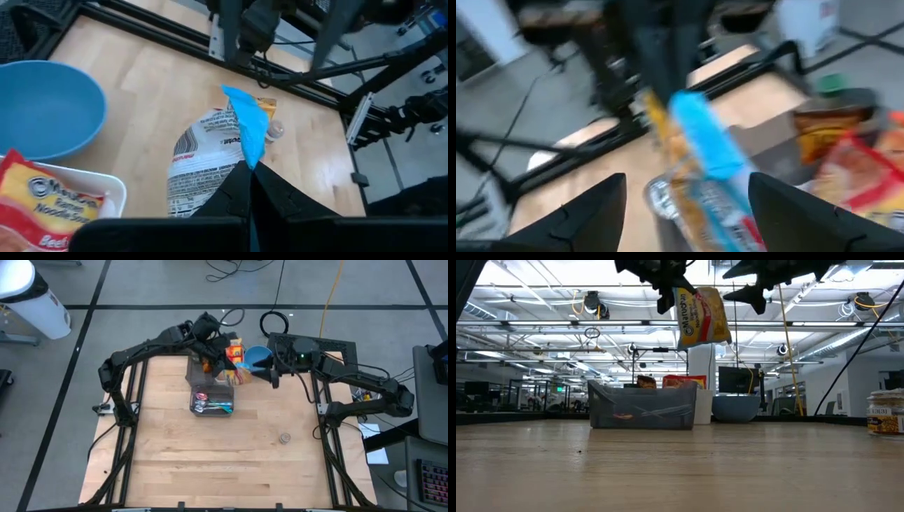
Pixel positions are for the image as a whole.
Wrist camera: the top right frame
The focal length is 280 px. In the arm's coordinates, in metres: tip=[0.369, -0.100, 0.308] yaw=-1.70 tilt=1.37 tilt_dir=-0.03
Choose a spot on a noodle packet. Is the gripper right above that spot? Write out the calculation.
Noodle packet: at (715, 198)
Spot straight below the gripper: (717, 242)
Offset right in the image ≈ 0.006 m
Offset up in the image ≈ 0.010 m
Image right, in the arm's axes = (cos(yaw), sin(yaw)) = (cos(-1.70), sin(-1.70)) = (-0.129, -0.992)
Image up, in the arm's axes = (-sin(yaw), cos(yaw)) = (0.992, -0.129)
Move = offset right * image right + offset up * image up = 0.006 * (-0.129, -0.992) + 0.010 * (0.992, -0.129) = (0.009, -0.007) m
Target = tip + move = (0.369, -0.100) + (0.009, -0.007) = (0.378, -0.107) m
Length of the move = sqrt(0.009^2 + (-0.007)^2) = 0.011 m
Lined up (within 0.02 m)? 0.011 < 0.02, so yes
